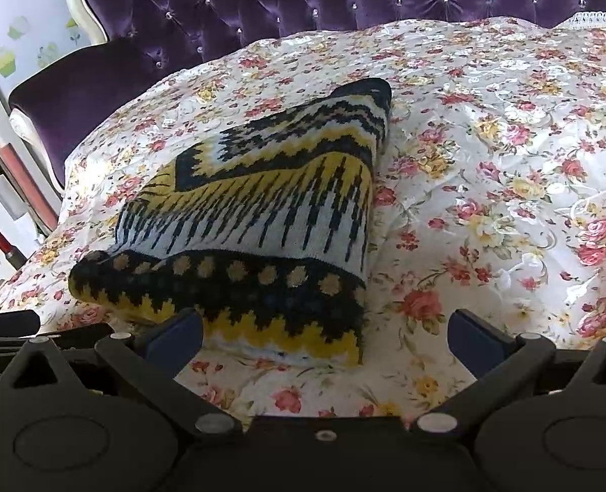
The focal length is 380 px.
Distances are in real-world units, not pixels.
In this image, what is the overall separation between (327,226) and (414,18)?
623mm

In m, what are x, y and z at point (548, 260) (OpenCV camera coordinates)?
(0.152, 0.011, 0.199)

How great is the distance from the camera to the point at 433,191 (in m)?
0.253

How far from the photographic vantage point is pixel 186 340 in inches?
4.55

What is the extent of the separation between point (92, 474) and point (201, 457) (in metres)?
0.018

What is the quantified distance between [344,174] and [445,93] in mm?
223

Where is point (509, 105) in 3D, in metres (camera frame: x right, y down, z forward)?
(0.206, -0.139, 0.318)

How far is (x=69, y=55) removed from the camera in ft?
2.105

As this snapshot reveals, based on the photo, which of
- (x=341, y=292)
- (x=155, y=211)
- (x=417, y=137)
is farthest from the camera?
(x=417, y=137)

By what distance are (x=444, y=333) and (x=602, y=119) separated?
290 mm

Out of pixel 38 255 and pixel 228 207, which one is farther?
pixel 38 255

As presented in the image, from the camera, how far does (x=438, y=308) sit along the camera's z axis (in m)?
0.183

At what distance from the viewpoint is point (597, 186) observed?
0.235 m

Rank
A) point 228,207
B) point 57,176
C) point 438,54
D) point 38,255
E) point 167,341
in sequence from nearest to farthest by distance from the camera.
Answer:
point 167,341, point 228,207, point 38,255, point 438,54, point 57,176

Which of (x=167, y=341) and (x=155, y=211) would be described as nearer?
(x=167, y=341)

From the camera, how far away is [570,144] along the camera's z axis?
0.867 feet

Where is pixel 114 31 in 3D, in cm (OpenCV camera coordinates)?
(-45.4, -49.4, 70.5)

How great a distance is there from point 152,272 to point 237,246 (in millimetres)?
52

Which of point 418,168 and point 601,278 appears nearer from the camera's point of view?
point 601,278

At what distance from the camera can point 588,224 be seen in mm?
215

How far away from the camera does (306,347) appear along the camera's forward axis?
16.6 cm

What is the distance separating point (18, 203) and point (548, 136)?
4.226 feet

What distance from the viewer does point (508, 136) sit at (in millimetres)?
292
